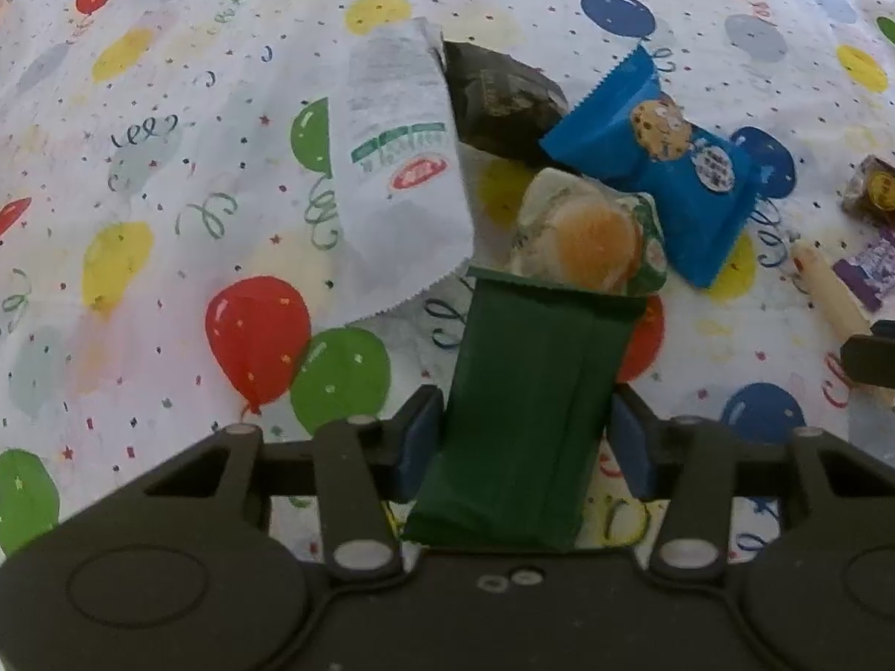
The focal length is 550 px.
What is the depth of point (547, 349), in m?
0.143
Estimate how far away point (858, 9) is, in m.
0.363
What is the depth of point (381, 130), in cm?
17.0
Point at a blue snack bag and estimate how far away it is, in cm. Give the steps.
Pixel: (628, 135)
Endpoints: (589, 95), (735, 240)
Apparent size = √((735 − 589)² + (240 − 95)²) = 206 px
Actual size ≈ 8.1 cm
Distance = focal length × actual size ÷ apparent size = 550 × 8.1 ÷ 206 = 21.6 cm
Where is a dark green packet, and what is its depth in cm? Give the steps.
Pixel: (541, 352)
Endpoints: (449, 399), (600, 437)
Apparent size = √((600 − 449)² + (437 − 399)²) = 156 px
Actual size ≈ 4.1 cm
Distance = focal length × actual size ÷ apparent size = 550 × 4.1 ÷ 156 = 14.5 cm
